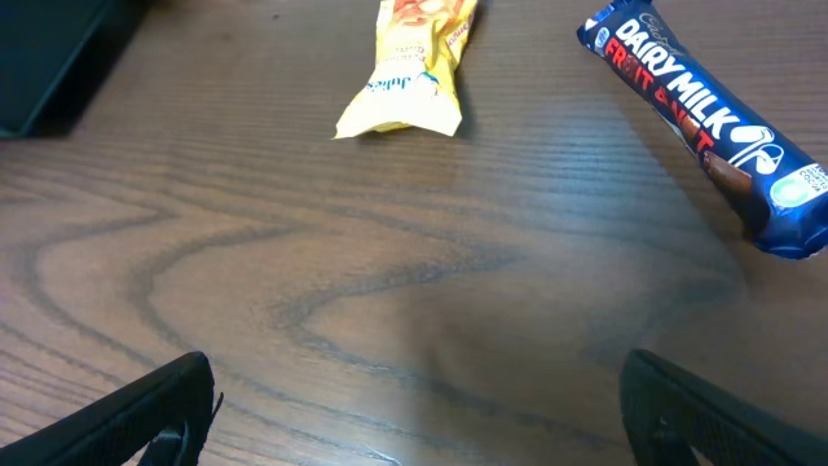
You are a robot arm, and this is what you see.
I need to center on the blue packet. Shift left or right?
A: left B: right
Answer: B: right
How far is the blue packet in front of your fingers, counting only the gripper's forward direction?
A: 25.4 cm B: 7.2 cm C: 3.8 cm D: 13.5 cm
Answer: B: 7.2 cm
